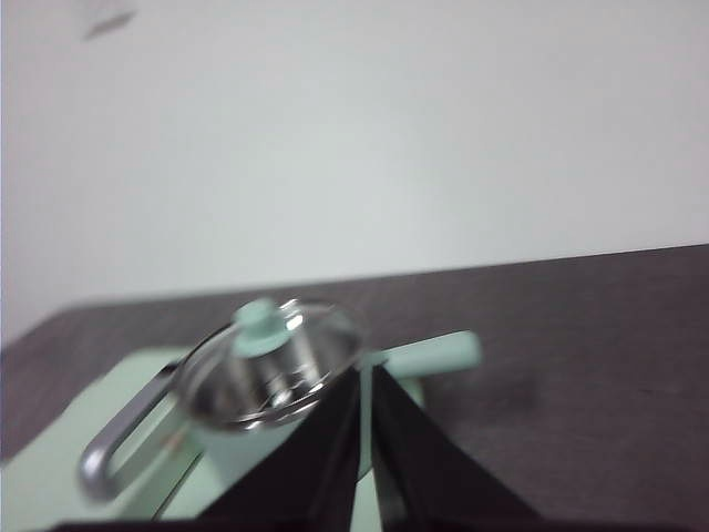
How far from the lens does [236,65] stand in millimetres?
743

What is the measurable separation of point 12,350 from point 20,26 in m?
0.565

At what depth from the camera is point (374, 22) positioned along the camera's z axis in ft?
2.170

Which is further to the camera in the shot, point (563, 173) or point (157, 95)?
point (157, 95)

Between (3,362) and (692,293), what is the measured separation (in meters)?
1.059

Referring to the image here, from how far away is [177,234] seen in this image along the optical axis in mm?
919

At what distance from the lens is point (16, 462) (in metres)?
0.447

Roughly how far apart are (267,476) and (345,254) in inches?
29.98

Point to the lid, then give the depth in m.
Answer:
(271, 359), 0.389 m

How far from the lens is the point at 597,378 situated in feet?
1.608

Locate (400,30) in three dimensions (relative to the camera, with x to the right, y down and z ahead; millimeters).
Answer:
(49, -306, 656)

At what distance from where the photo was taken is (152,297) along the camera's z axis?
39.03 inches

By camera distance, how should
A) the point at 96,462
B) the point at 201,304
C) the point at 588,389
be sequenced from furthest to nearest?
the point at 201,304
the point at 588,389
the point at 96,462

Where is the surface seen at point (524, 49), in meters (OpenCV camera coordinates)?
(0.199, -0.266, 0.621)

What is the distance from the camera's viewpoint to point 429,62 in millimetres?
664

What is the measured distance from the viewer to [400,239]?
79.4 cm

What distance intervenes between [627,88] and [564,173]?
123mm

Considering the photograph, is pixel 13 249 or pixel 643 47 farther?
pixel 13 249
